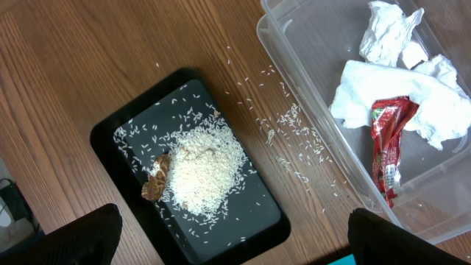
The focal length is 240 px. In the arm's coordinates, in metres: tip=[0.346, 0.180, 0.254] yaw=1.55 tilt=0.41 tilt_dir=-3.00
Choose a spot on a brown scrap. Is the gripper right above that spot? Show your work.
Brown scrap: pixel (155, 179)
Spot straight below the gripper: (248, 146)
Error right in the image ≈ -0.133 m
Error up in the image ≈ -0.049 m
Image right, in the arm's axes = (cos(yaw), sin(yaw)) = (cos(1.55), sin(1.55)) = (0.021, 1.000)
Image up, in the arm's axes = (-sin(yaw), cos(yaw)) = (-1.000, 0.021)
Move = error right · image right + error up · image up = -0.133 · (0.021, 1.000) + (-0.049) · (-1.000, 0.021) = (0.046, -0.134) m
Target = tip + move = (0.346, 0.180) + (0.046, -0.134) = (0.392, 0.046) m
Length of the move = √(0.046² + (-0.134)²) = 0.142 m
Lined up (within 0.02 m)? 0.142 ≥ 0.02, so no
